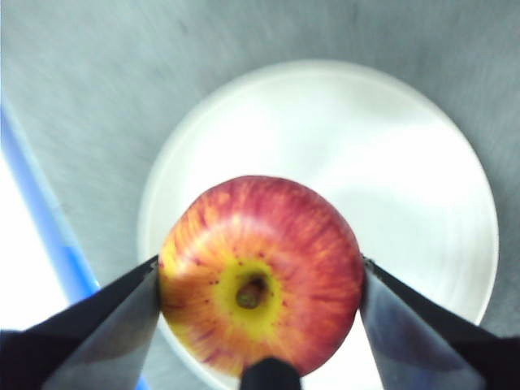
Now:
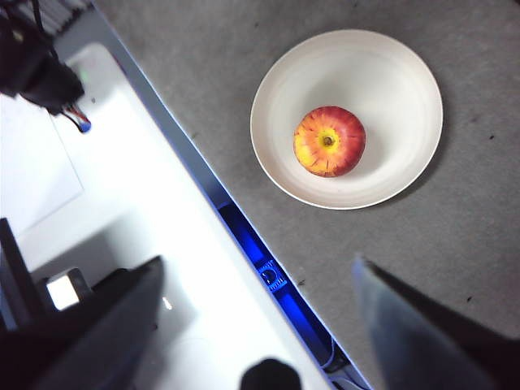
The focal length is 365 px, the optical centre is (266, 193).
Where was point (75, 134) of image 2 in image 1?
out of view
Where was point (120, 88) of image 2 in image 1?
out of view
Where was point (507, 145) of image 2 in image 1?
out of view
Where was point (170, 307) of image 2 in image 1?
out of view
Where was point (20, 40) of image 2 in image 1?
out of view
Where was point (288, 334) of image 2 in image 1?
out of view
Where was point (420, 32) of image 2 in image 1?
[467, 78]
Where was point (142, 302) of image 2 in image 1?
on the gripper
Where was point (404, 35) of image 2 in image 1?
[436, 80]
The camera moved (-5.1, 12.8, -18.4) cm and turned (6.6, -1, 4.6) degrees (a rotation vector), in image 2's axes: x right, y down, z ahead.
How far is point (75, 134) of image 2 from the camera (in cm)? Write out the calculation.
Match in image 1: out of view, so can't triangulate
Depth ≈ 48.8 cm
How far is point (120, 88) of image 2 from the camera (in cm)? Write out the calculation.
Match in image 1: out of view, so can't triangulate
Depth ≈ 48.9 cm
